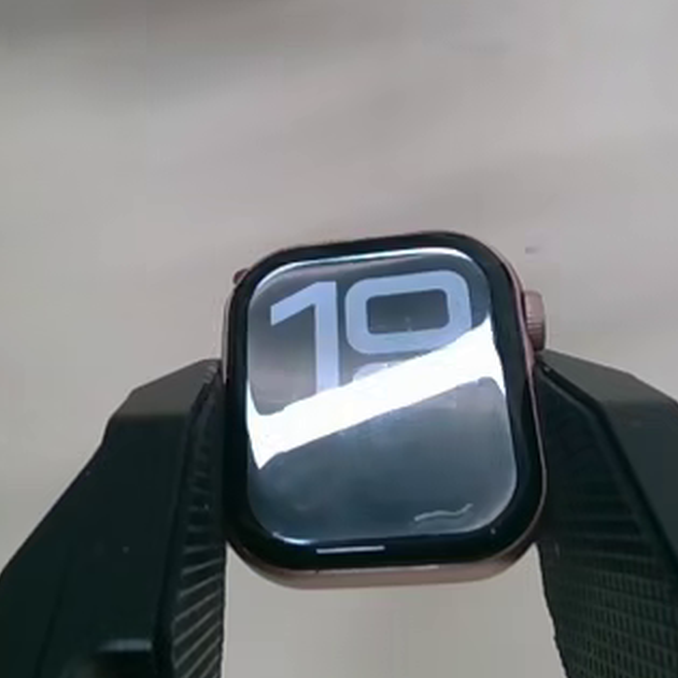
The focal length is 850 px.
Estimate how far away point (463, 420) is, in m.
0.09
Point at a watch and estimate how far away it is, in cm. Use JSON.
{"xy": [382, 405], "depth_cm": 8.8}
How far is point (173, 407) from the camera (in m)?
0.09
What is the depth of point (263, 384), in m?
0.09
